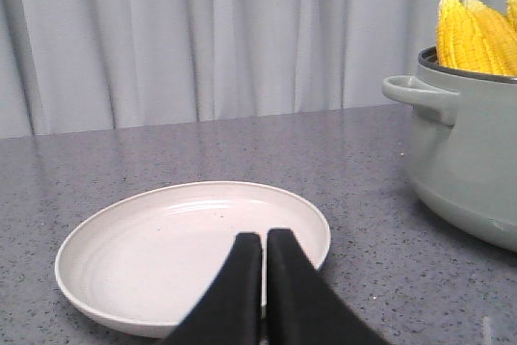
Using the pot at (494, 165) as the anchor, say whether the white plate at (141, 261) is right or left of it in the image.
left
Will the fingertips stop short of the pot at (494, 165) if the gripper is pushed forward 0.3 meters? Answer yes or no.
no
Assuming the pot at (494, 165) stays put, should the white plate at (141, 261) be carried down or up in the picture to reach it?
up
